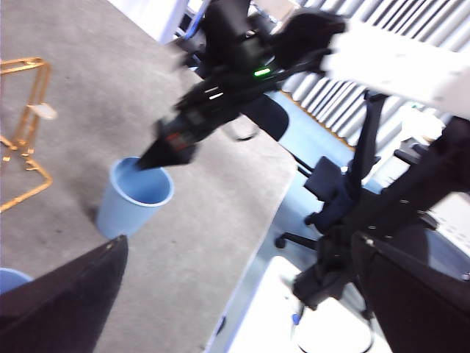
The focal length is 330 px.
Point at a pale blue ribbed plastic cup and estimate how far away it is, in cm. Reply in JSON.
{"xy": [136, 193], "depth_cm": 48.7}
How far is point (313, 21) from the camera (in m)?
0.353
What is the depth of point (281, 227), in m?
1.978
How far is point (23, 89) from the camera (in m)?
0.575
